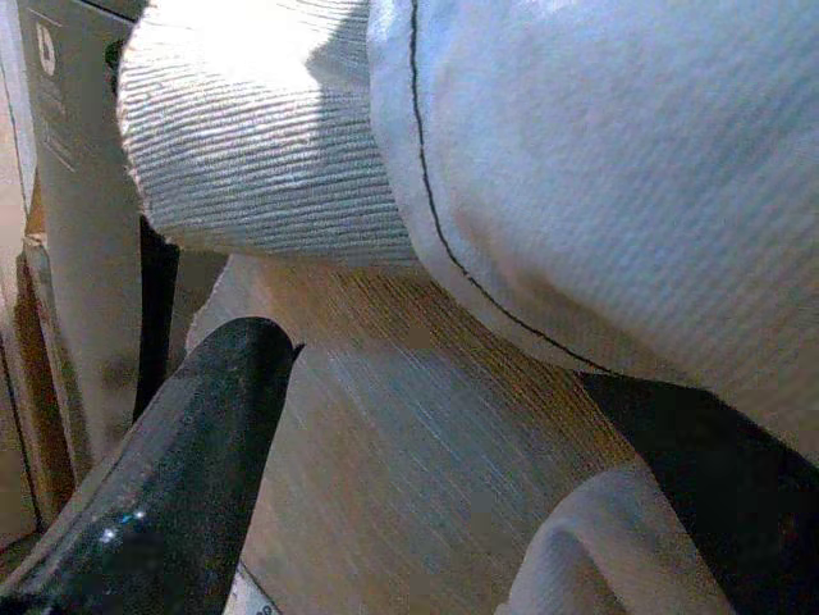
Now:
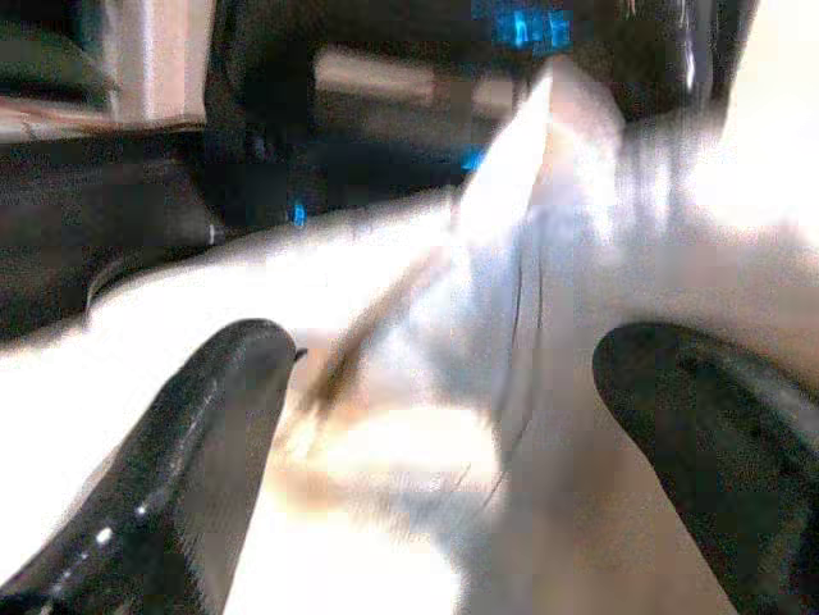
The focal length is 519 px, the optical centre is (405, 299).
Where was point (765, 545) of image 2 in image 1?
on the gripper
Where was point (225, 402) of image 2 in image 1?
on the gripper
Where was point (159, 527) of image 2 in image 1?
on the gripper
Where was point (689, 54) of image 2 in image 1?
out of view
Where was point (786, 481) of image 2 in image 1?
on the gripper
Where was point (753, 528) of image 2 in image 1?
on the gripper
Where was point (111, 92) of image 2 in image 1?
out of view
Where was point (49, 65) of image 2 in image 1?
out of view
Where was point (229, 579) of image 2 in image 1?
on the gripper
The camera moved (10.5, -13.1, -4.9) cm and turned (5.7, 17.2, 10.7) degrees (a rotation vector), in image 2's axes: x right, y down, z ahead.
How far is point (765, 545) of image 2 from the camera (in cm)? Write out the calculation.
Same point in image 1: it moves with the camera, so can't triangulate
Depth by eye ≈ 6.2 cm
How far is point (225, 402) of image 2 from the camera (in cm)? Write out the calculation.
Same point in image 1: it moves with the camera, so can't triangulate
Depth by eye ≈ 7.2 cm
